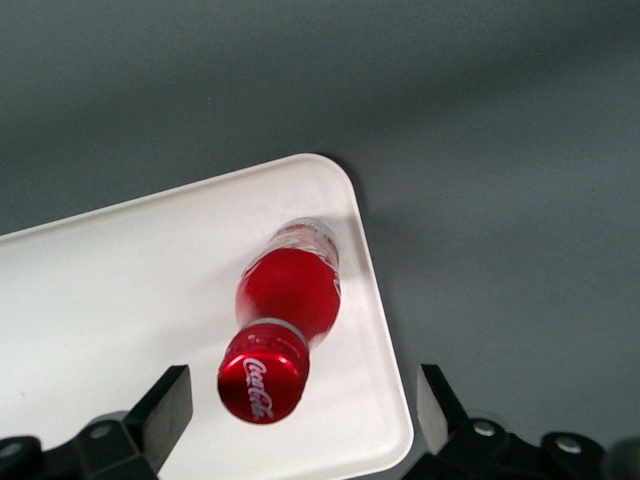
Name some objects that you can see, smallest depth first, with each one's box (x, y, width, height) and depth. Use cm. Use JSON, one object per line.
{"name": "red Coca-Cola bottle", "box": [218, 218, 122, 206], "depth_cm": 16.5}
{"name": "white plastic tray", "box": [0, 154, 413, 326], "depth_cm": 29.8}

